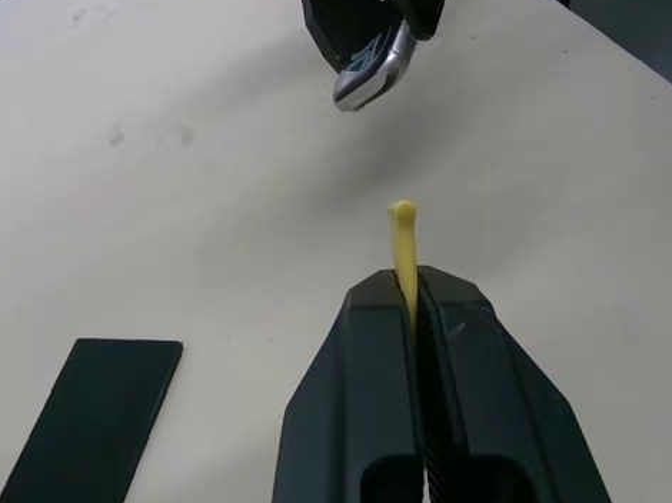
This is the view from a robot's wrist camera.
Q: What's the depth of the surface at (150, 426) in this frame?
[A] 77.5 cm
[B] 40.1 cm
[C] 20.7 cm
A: C
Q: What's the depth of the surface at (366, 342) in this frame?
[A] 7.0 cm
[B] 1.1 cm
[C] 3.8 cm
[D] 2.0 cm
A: A
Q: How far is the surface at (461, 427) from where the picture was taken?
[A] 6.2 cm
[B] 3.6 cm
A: A
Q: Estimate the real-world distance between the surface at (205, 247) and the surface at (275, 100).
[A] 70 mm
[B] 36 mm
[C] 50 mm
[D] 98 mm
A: D
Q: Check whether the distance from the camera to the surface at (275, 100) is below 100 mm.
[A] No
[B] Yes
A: A
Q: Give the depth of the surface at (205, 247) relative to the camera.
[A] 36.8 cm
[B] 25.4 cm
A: B
